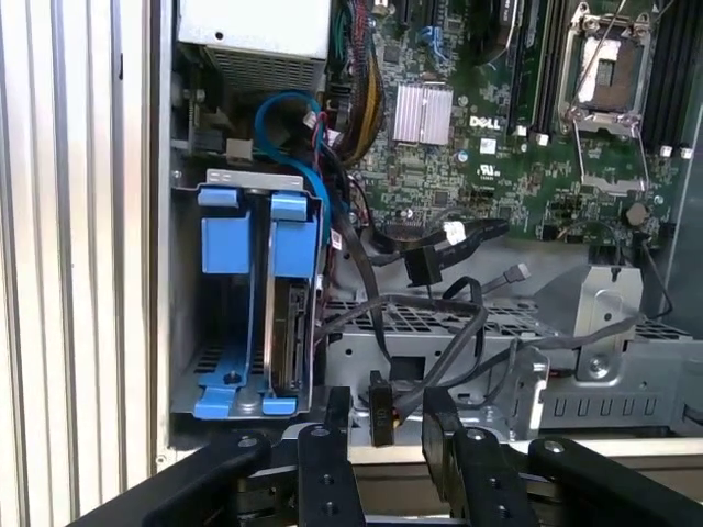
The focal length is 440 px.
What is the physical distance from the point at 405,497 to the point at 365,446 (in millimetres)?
37

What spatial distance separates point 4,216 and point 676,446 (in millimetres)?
485

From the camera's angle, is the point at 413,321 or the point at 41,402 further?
the point at 41,402

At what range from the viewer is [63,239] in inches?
13.36

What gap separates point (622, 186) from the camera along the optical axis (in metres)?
0.34

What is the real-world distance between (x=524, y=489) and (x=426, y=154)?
296mm

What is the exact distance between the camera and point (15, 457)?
0.36 m

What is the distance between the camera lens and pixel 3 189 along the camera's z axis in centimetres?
32.5

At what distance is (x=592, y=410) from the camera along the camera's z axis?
0.32 metres

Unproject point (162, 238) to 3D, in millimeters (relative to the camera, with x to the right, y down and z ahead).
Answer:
(-83, -13, 189)

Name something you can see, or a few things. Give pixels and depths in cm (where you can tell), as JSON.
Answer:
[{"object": "disk", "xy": [285, 329], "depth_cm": 21.8}, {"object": "black wire connector", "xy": [382, 387]}]

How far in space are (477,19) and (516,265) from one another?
191 millimetres

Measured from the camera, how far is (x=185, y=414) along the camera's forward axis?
219 millimetres

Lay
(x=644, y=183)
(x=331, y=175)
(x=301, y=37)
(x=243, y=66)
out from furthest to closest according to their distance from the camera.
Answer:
(x=644, y=183)
(x=331, y=175)
(x=243, y=66)
(x=301, y=37)

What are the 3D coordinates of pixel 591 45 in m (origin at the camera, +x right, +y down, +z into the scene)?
(0.194, -0.182, 0.349)

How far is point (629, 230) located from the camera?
1.264 ft

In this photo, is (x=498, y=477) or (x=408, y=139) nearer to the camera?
(x=498, y=477)

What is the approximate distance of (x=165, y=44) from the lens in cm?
17.3
